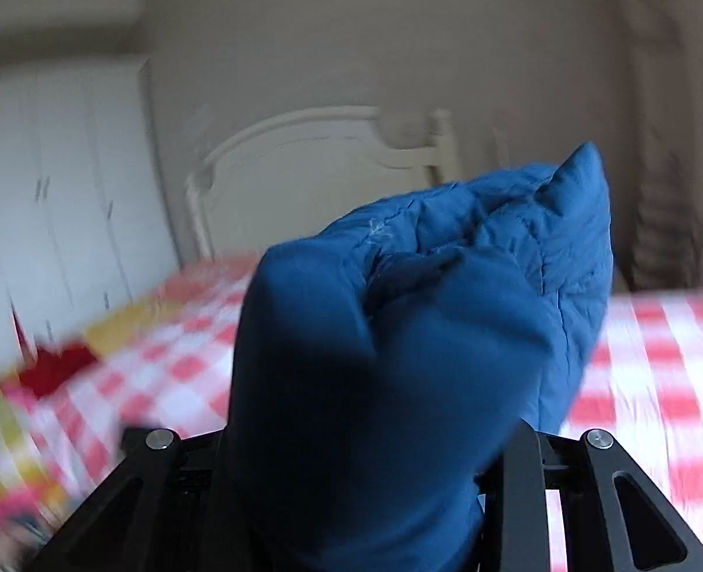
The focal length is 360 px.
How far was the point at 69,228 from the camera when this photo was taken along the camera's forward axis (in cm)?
155.6

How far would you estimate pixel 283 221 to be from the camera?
5.308ft

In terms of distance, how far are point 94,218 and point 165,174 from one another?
1.832 ft

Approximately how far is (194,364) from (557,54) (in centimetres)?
128.9

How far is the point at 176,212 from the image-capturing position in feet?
6.780

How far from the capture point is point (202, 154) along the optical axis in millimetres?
1765

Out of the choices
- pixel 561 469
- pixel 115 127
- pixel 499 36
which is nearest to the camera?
pixel 561 469

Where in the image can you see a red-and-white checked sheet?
(689, 396)

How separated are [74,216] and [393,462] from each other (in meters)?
2.255

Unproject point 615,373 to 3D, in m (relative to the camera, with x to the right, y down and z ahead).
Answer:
(0.329, 0.120, 0.353)

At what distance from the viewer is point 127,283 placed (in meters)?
1.901

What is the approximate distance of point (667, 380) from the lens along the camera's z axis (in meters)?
0.296

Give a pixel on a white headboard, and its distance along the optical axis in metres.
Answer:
[311,163], 1.425 metres

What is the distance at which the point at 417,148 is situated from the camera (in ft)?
3.951

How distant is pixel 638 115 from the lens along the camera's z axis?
0.763m

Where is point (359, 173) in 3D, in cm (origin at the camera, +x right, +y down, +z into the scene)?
(3.0, -43.4, 133.6)

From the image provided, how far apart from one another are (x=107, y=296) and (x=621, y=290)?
2.409 meters

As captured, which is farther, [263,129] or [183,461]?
[263,129]

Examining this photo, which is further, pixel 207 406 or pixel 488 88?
pixel 488 88
